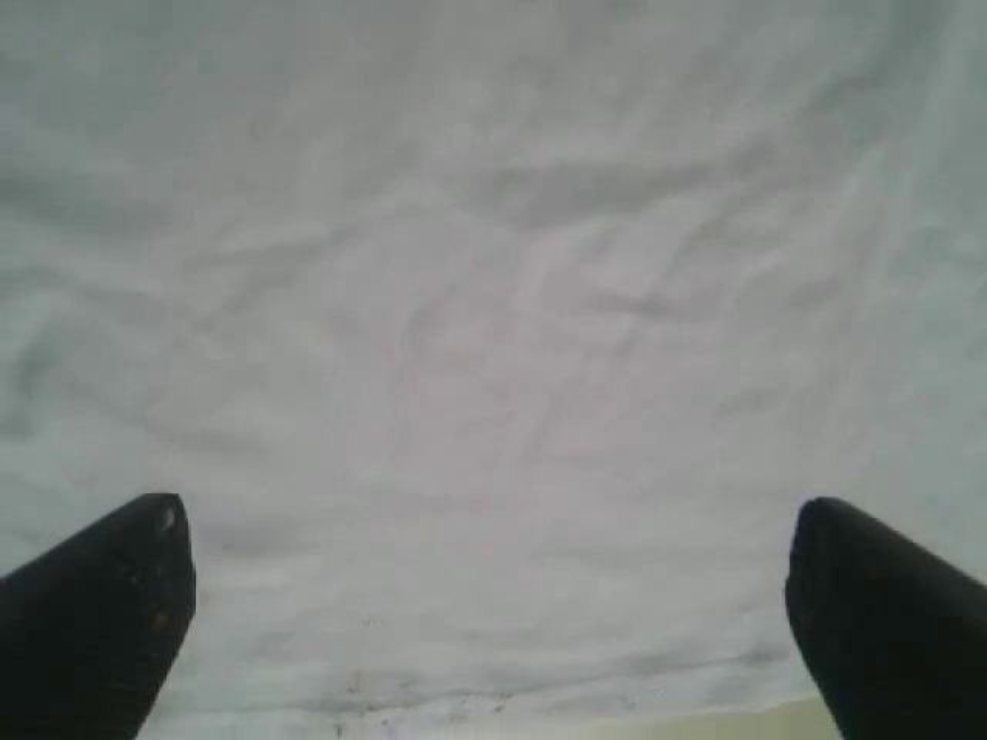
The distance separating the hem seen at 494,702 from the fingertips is 14.7 cm.
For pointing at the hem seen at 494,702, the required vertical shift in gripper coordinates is down.
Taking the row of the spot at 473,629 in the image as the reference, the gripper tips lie above it.
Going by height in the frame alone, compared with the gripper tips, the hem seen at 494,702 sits lower.
